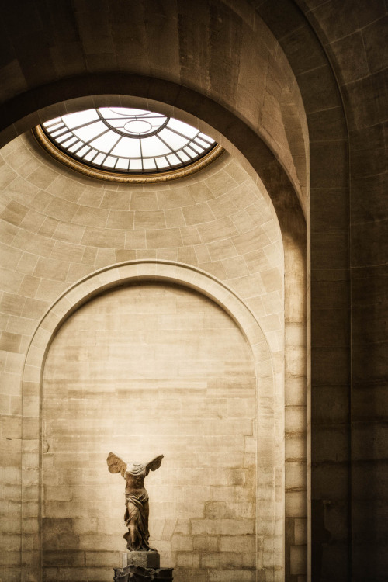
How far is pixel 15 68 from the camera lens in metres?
13.5

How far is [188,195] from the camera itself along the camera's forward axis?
20.0m

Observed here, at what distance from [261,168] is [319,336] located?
563 cm

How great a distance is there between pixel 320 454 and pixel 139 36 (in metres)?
7.46

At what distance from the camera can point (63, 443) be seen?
19.6m

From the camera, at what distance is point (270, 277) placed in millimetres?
19391

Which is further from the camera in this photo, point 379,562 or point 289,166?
point 289,166

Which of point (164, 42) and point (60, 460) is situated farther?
point (60, 460)

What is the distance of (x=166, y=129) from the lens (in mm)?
19375

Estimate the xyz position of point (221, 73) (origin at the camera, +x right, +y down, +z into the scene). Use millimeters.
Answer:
(435, -3438, 13383)

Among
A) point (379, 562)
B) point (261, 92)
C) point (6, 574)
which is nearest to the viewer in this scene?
point (379, 562)

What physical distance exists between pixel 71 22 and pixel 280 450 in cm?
990

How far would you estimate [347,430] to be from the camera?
30.2 ft

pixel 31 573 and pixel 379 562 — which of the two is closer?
pixel 379 562

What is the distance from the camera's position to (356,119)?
9867 mm

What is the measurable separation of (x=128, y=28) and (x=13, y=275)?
26.5 ft

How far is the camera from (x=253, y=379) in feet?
64.6

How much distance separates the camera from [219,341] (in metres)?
20.0

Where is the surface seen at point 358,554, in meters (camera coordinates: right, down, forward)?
(1.74, 2.77, 8.91)

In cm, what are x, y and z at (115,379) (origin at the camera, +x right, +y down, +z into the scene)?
(-186, 208, 1997)

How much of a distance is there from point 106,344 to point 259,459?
4.52m

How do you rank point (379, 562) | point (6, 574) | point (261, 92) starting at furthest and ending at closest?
point (6, 574) → point (261, 92) → point (379, 562)

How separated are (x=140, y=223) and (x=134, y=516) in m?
6.95
